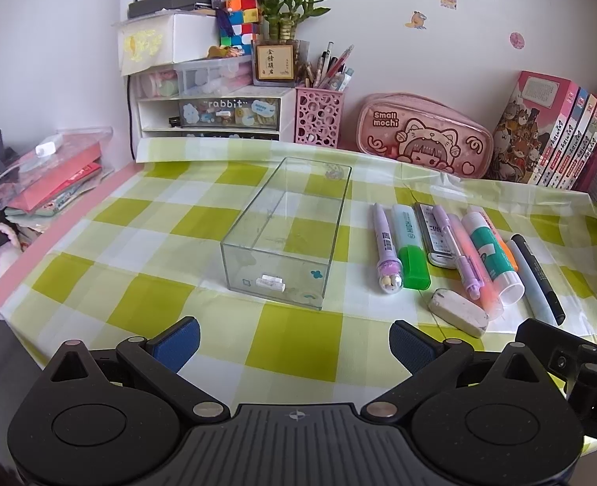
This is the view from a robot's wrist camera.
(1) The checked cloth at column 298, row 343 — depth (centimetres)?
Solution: Depth: 18.3 centimetres.
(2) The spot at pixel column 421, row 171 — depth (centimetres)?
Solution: Depth: 38.3 centimetres.
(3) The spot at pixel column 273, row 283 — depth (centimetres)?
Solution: Depth: 19.4 centimetres.
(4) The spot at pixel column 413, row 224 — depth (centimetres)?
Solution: Depth: 28.0 centimetres.
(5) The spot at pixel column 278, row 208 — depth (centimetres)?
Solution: Depth: 31.0 centimetres.
